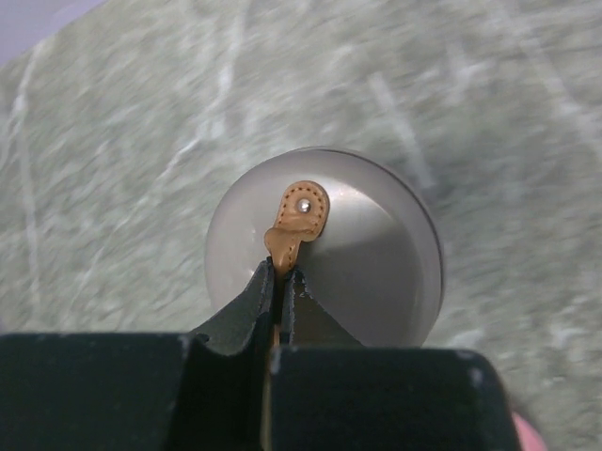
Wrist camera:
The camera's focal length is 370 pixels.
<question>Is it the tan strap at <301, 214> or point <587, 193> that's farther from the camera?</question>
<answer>Point <587, 193>.</answer>
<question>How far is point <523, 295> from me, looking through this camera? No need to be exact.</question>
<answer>It's about 289 millimeters away.</answer>
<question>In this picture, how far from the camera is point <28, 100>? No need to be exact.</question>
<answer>Estimated at 368 millimeters.</answer>
